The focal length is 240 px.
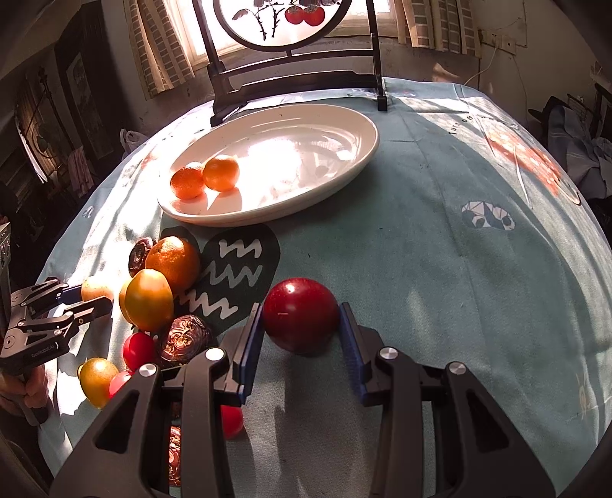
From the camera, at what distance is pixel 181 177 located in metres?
0.212

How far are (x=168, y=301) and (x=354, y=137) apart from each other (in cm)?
24.8

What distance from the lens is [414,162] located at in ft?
0.703

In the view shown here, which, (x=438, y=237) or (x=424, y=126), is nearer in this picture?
(x=438, y=237)

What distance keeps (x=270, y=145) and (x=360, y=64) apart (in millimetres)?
852

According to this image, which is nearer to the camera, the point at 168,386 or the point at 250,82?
the point at 168,386

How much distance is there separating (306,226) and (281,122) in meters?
0.220

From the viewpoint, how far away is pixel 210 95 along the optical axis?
95.8 centimetres

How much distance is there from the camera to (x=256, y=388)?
0.119m

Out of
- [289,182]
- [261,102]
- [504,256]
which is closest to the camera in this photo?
[504,256]

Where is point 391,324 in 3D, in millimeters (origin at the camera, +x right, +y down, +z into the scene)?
(52, 44, 127)

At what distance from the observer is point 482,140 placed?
0.219 metres

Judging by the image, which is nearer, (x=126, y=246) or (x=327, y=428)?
(x=327, y=428)

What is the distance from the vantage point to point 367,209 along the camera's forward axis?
19.0 centimetres

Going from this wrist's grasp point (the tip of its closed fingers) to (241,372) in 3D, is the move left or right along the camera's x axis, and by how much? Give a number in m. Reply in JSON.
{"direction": "left", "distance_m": 0.023}

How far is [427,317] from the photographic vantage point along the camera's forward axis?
0.406 feet

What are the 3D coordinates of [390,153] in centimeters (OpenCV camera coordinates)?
(10.0, -11.0, 24.0)

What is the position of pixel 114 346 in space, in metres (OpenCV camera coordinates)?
(-0.166, 0.086, 0.145)

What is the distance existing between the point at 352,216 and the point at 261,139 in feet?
0.679

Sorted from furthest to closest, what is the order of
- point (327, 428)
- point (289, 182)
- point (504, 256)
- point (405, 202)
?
point (289, 182)
point (405, 202)
point (504, 256)
point (327, 428)

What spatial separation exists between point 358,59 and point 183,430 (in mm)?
1136

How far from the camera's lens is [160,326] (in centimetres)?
12.8

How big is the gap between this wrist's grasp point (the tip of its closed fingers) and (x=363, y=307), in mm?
37

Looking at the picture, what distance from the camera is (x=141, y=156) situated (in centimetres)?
38.8

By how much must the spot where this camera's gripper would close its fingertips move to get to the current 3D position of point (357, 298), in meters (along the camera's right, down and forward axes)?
(0.033, -0.006, 0.013)

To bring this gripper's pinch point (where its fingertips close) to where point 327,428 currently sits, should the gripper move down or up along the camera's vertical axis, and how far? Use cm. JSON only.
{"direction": "down", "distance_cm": 5.7}

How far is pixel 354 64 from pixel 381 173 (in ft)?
2.987
